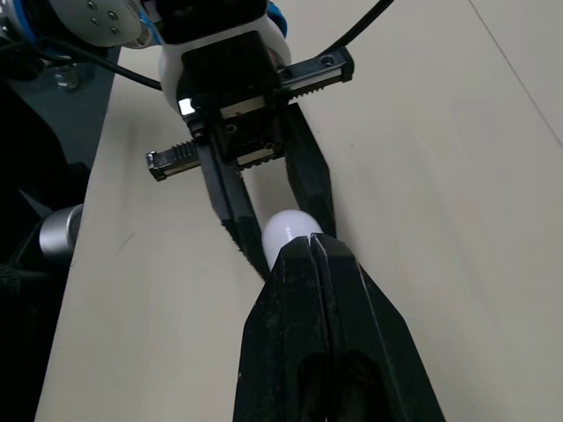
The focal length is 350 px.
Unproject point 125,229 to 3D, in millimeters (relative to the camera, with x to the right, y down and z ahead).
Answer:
(-122, 13, 267)

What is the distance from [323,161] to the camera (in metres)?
0.138

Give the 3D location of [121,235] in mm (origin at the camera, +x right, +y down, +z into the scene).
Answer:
(-124, 17, 265)

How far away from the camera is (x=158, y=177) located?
0.501 ft

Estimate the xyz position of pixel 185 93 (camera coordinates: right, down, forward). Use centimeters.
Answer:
(-3.9, -4.8, 13.6)

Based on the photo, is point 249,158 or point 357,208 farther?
point 357,208

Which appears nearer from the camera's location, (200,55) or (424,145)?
(200,55)

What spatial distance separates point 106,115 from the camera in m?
0.324

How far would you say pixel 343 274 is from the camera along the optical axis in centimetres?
7.1

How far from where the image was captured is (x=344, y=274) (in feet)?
0.233

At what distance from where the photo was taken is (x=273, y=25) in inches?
5.75

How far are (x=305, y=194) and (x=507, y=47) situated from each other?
12.17 inches

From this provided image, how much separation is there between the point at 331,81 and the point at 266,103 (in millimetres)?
32

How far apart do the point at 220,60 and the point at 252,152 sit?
0.040 metres

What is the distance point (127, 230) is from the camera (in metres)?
0.267

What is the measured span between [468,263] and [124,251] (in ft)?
0.803

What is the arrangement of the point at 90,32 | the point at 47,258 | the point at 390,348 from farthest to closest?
the point at 47,258
the point at 90,32
the point at 390,348

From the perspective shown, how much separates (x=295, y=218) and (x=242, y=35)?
7.5 centimetres

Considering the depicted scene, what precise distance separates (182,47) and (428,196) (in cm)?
19.7

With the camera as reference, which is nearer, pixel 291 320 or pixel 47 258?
pixel 291 320

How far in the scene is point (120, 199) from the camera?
0.921 feet

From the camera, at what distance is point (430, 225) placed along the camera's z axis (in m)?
0.242

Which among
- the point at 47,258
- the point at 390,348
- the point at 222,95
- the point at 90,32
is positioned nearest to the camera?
the point at 390,348
